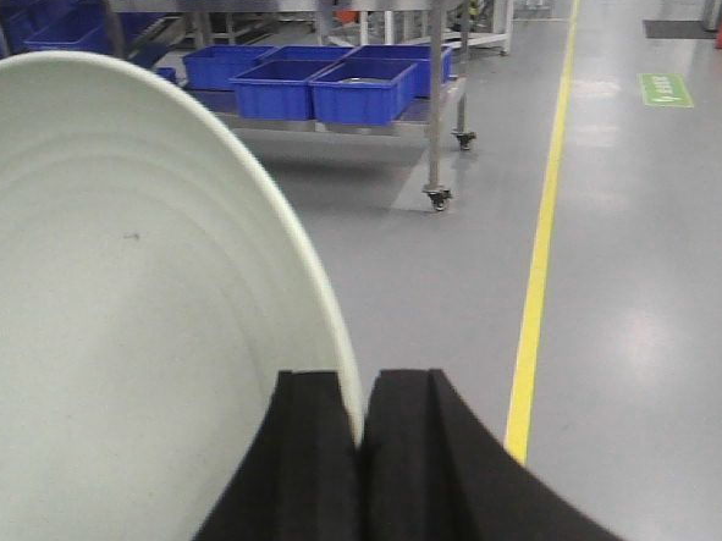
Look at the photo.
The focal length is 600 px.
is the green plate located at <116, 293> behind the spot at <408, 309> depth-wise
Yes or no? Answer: no
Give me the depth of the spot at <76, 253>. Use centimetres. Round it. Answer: 17
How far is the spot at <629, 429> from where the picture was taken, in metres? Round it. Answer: 1.47
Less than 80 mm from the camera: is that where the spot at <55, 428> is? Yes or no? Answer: no
